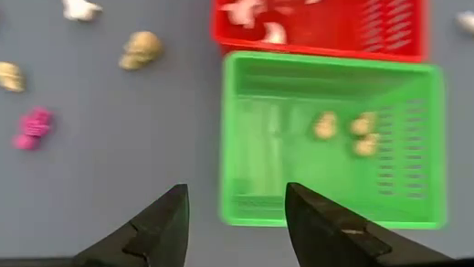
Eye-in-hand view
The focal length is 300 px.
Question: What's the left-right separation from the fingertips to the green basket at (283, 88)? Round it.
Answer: The TCP must translate sideways to align with the green basket at (283, 88), by 5 cm right.

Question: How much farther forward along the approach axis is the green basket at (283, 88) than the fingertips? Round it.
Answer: Measured along the approach axis, the fingertips are short of the green basket at (283, 88) by 15 cm.

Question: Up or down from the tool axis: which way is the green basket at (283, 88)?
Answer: In the gripper's frame, pointing straight at the green basket at (283, 88) requires the gripper to move up.

